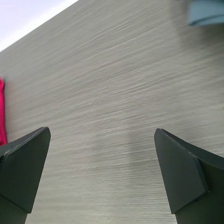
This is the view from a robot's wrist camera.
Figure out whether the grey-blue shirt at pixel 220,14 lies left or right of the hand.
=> right
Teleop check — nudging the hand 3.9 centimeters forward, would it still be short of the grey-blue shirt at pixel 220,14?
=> yep
